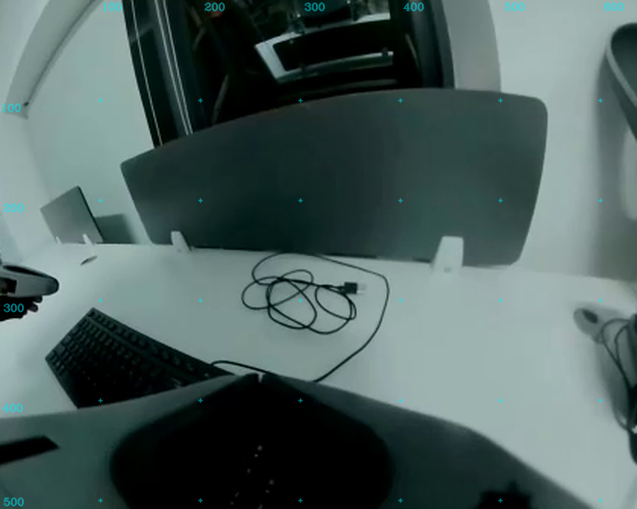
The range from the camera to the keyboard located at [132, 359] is 0.200 m.
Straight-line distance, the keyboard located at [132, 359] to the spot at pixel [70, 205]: 0.917 m.
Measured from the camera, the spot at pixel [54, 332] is 0.245 m away.
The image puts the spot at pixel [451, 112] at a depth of 0.249 m.
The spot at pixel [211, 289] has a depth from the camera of 0.361 m.
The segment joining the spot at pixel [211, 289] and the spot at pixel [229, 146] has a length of 0.247 m.
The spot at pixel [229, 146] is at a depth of 0.338 m.
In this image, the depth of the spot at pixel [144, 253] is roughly 0.524 m.
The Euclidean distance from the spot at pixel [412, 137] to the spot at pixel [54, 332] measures 0.700 m.
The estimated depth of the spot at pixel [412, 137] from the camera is 0.277 m.
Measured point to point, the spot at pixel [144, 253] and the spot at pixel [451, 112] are 0.728 m apart.
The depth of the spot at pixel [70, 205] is 0.574 m.
